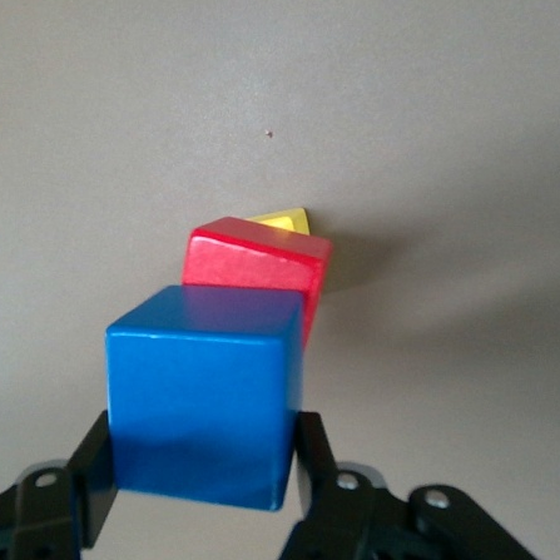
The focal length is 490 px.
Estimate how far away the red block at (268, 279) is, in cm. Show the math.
Real size ≈ 4.9 cm
Edge pixels: (186, 257), (320, 293)
Size in the image = √((320 − 186)² + (293 − 257)²) = 139 px
Depth = focal length × real size / size in the image = 490 × 4.9 / 139 = 17.3 cm
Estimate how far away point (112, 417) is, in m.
0.137
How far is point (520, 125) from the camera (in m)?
0.227
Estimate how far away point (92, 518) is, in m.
0.126
